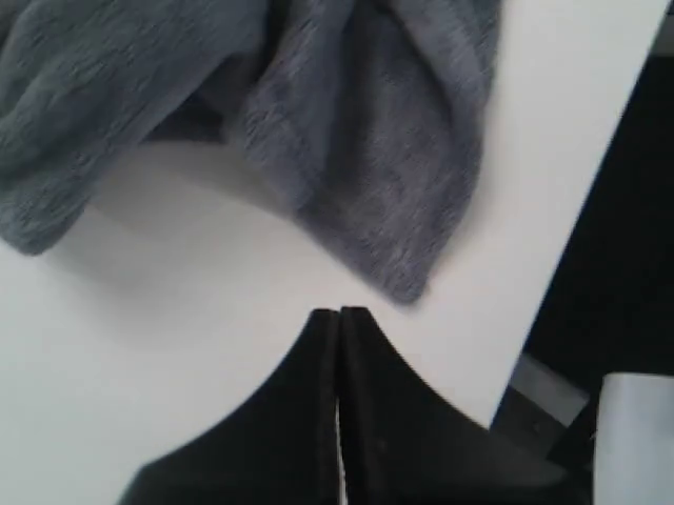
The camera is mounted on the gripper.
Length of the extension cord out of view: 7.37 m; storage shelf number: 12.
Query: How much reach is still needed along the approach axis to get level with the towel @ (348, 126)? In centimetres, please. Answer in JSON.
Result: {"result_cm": 14.4}
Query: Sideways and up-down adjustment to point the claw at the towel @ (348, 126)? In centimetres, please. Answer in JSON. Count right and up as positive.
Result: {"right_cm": 0.4, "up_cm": 3.2}
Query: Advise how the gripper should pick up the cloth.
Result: Pinch a raised fold or a corner of the cloth gently between the jaws and lift it slowly.
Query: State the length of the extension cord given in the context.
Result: The extension cord is 7.37 m long.
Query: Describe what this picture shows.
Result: A crumpled grey cloth lies on a white surface, with dark gripper fingers at the bottom and a dark area with a partly visible white object on the right.
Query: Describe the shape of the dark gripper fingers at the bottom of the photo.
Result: Together they form a pointed, roughly triangular shape that narrows toward the top.
